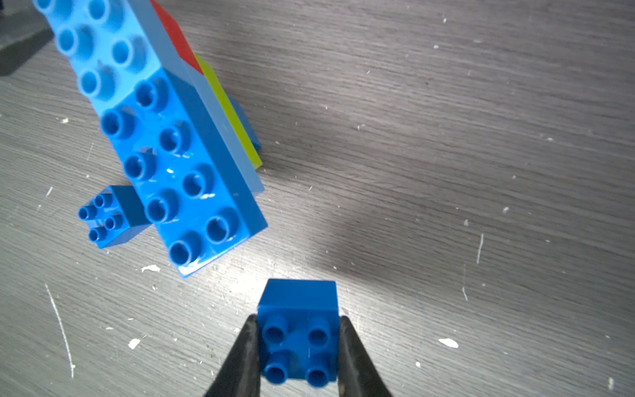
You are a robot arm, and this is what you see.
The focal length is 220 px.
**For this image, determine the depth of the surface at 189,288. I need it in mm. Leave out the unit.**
165

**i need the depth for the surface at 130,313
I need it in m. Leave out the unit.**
0.175

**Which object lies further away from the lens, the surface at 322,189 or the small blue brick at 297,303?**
surface at 322,189

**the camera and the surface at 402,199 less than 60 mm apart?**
No

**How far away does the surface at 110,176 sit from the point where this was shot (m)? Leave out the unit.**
0.174

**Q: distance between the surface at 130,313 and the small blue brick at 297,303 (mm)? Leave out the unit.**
171

